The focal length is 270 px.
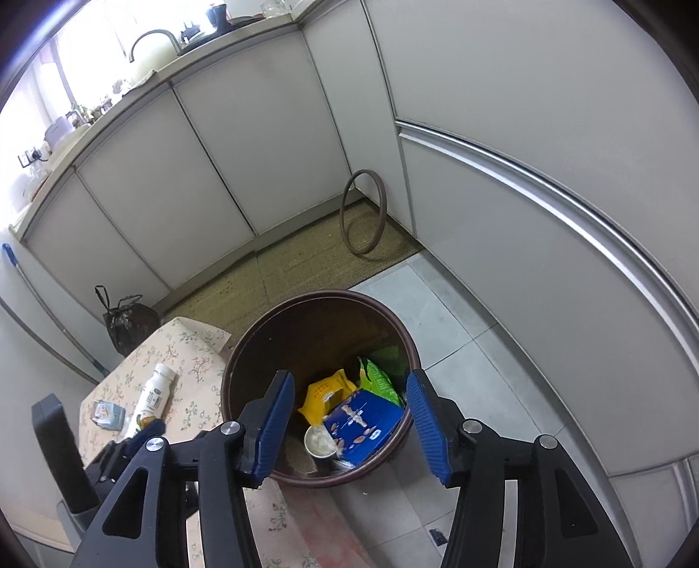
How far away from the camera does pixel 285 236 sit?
977mm

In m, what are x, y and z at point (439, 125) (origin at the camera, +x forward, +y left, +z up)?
(0.338, -0.139, 0.286)

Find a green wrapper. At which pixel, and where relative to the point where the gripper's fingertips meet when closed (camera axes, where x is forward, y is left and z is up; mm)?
[378,378], offset (332, -46, -89)

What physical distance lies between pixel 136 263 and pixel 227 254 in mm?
360

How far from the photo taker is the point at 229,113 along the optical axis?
0.569m

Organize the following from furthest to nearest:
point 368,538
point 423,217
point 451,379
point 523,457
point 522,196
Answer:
point 423,217
point 451,379
point 368,538
point 522,196
point 523,457

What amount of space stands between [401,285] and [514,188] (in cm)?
46.0

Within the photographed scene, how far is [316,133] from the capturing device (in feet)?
2.384

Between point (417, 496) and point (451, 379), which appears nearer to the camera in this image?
point (417, 496)

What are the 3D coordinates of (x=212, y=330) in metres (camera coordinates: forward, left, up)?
(0.551, 0.314, -0.054)

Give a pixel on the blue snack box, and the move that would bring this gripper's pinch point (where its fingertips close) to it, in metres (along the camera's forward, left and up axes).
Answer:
(365, 422), offset (0.219, -0.018, -0.122)

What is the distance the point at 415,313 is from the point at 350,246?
327mm

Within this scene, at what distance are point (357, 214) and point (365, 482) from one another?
33.76 inches

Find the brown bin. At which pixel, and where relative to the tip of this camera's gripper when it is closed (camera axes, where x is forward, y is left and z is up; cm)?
(245, 350), offset (23.7, 15.5, -2.6)

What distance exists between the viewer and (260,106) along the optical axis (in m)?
0.593

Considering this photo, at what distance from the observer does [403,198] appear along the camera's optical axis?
61.7cm

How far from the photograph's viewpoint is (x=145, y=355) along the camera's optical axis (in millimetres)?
455

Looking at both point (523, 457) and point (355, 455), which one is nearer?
point (523, 457)

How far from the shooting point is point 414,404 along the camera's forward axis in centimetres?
10.8

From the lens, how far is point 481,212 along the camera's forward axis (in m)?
0.373
